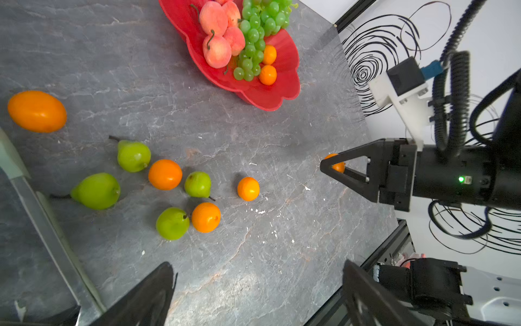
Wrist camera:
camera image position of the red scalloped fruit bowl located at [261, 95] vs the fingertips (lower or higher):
higher
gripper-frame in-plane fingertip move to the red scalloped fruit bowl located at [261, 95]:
0.2 inches to the right, 1.8 inches up
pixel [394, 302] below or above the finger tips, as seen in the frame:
below
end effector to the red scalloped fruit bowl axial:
10.8 inches
